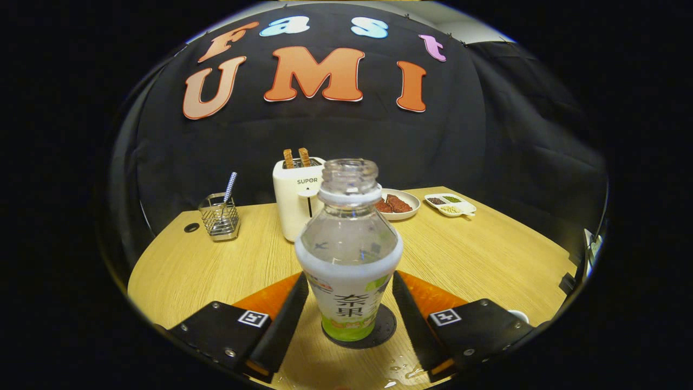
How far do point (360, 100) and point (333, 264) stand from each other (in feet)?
1.990

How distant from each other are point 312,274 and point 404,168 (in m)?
0.654

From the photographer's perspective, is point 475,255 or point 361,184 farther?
point 475,255

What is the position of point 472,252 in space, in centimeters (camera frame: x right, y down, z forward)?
(25.1, 11.8, 28.9)

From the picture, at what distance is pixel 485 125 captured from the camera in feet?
2.312

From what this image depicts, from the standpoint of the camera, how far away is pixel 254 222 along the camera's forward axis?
14.85 inches

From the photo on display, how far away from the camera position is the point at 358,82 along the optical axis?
0.477m

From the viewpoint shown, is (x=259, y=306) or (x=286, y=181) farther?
(x=286, y=181)

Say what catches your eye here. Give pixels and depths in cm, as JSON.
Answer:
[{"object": "uncapped bottle", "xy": [347, 254], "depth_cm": 8.3}, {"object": "coaster", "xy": [386, 327], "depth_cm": 14.8}]

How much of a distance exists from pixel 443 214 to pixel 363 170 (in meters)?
0.458

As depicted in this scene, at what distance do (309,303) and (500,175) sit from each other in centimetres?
108.5

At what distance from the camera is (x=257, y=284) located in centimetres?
21.1

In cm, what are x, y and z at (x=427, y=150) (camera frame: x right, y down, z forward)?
(32.2, -24.6, 67.1)

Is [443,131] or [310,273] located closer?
[310,273]

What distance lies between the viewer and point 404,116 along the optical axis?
57.8 cm

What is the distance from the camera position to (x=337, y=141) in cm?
54.8

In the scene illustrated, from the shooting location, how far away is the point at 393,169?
0.653 metres

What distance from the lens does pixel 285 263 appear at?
26.4 cm
